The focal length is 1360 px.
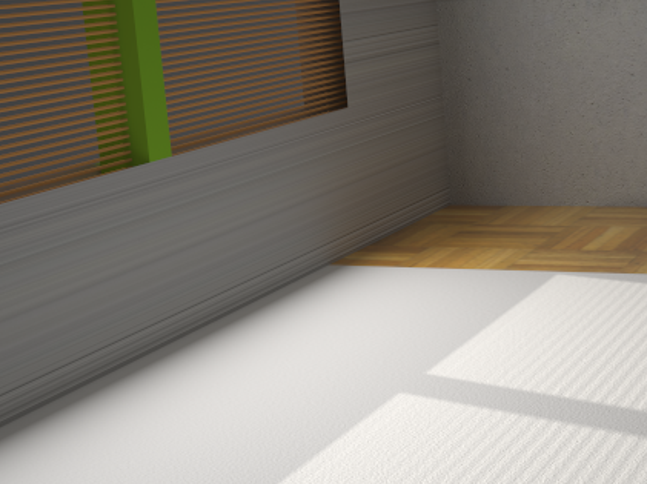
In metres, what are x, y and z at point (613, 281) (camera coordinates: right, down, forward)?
(1.15, 0.16, 5.30)

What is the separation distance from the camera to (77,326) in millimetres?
4575

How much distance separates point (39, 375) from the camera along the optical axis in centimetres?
442

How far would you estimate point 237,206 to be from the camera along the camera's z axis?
5406mm

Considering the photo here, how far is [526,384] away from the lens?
416cm

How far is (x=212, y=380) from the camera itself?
4530 millimetres

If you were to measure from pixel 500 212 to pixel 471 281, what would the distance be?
1.47 m

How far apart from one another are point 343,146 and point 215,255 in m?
1.13

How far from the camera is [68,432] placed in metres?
4.16

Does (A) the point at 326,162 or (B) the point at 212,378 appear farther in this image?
(A) the point at 326,162

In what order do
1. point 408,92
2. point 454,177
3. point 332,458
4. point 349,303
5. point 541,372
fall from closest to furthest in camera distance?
point 332,458 → point 541,372 → point 349,303 → point 408,92 → point 454,177

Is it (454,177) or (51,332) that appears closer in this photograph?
(51,332)

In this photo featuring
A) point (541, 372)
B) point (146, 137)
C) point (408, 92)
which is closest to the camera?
point (541, 372)

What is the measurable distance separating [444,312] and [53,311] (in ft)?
4.75

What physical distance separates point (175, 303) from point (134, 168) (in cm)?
55

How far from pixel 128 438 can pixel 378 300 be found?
157 cm

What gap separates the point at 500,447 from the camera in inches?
144

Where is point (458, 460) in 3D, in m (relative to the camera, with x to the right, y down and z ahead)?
(0.36, 0.58, 3.60)

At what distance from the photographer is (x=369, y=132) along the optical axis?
640 cm

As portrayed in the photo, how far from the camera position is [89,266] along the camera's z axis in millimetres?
4620

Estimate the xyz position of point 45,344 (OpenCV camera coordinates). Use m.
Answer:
(-0.87, 0.32, 4.44)

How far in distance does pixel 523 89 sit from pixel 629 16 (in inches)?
26.8

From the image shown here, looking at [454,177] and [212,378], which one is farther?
[454,177]
